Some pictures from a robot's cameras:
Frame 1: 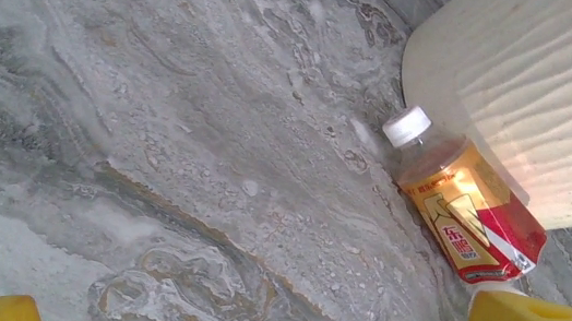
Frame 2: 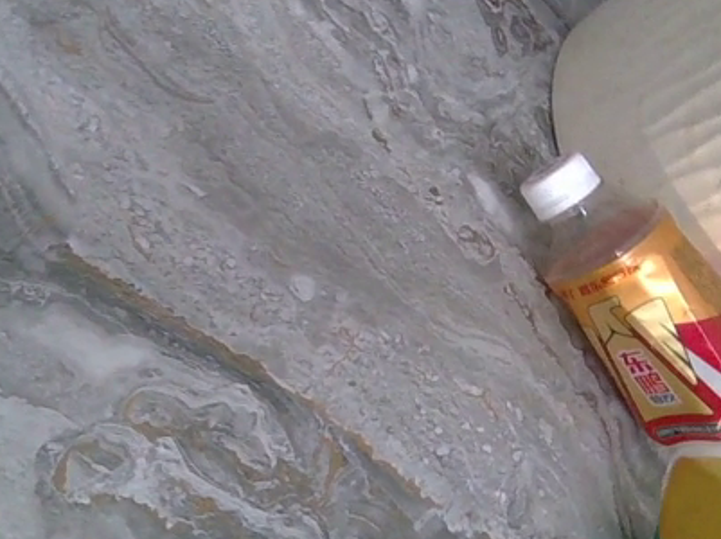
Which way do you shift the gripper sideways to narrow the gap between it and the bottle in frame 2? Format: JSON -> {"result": "right"}
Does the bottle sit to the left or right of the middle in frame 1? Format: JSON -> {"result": "right"}
